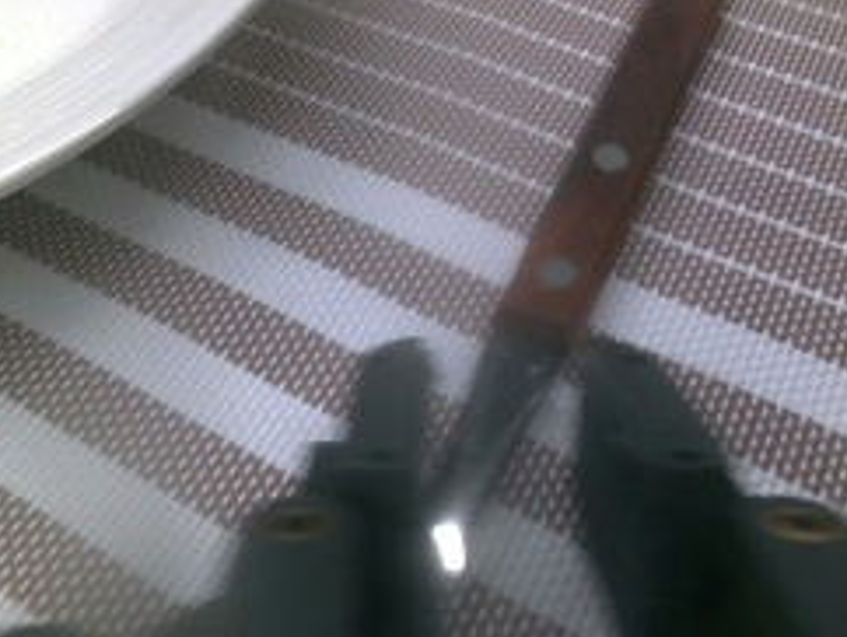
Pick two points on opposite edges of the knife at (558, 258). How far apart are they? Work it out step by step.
Actual size ≈ 1.4 cm
Endpoints: (530, 245), (605, 281)
Apparent size = √((605 - 530)² + (281 - 245)²) = 83 px
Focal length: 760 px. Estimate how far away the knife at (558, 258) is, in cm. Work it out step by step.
Distance = focal length × actual size / apparent size = 760 × 1.4 / 83 = 12.8 cm
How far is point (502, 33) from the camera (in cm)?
16.1
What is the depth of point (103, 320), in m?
0.126
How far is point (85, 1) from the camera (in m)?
0.156
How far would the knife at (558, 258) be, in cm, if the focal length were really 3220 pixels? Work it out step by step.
Distance = focal length × actual size / apparent size = 3220 × 1.4 / 83 = 54.3 cm
